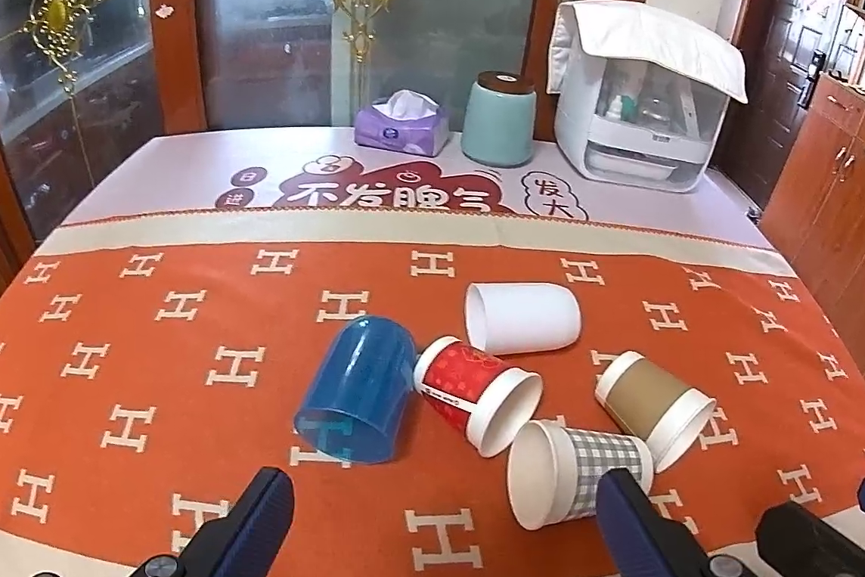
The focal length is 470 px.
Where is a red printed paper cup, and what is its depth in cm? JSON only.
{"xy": [487, 398], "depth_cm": 32.2}
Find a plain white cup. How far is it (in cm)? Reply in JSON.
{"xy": [507, 320], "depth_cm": 39.8}
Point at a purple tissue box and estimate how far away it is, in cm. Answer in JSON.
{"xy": [423, 135], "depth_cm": 69.8}
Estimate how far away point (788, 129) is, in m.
2.330
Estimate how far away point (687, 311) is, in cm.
51.4
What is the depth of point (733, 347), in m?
0.480
